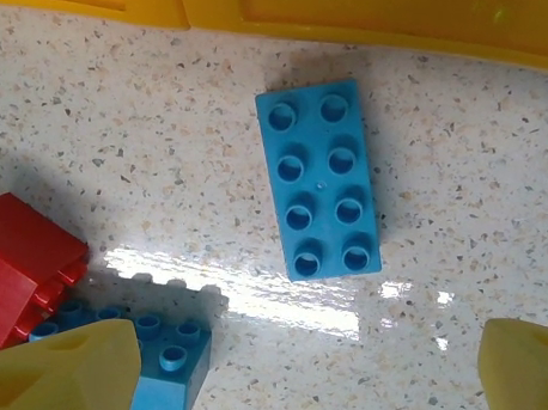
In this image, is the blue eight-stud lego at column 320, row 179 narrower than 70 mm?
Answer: yes
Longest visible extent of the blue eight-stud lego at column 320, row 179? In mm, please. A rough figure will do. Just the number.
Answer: 63
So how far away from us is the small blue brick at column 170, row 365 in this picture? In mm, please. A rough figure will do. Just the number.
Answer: 159
